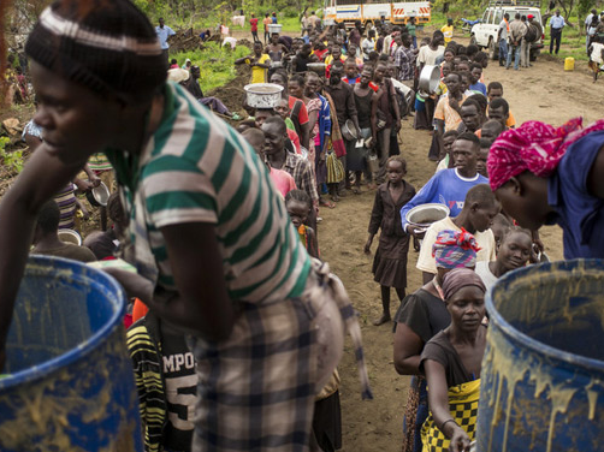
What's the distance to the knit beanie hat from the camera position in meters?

about 1.62 m

